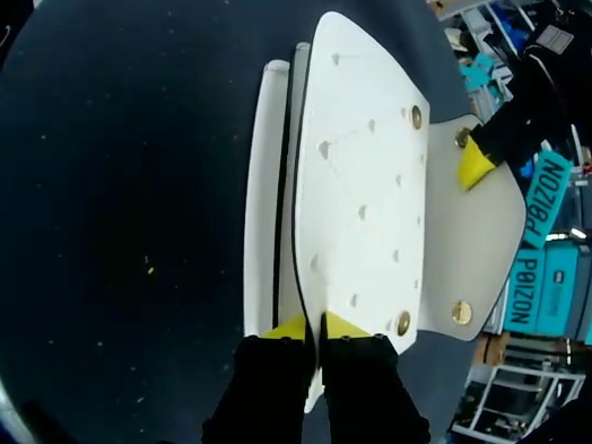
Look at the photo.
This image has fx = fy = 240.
Of point x=419, y=33 and point x=228, y=348, the shallower in depth is point x=228, y=348.
From where the picture was taken, point x=516, y=281 is about 24.0 in away.
Between point x=173, y=262 and point x=318, y=322, the distance is 3.0 in.
The camera is separated from point x=173, y=262 by 4.3 in.
The camera sees point x=184, y=192 at a depth of 4.5 in.
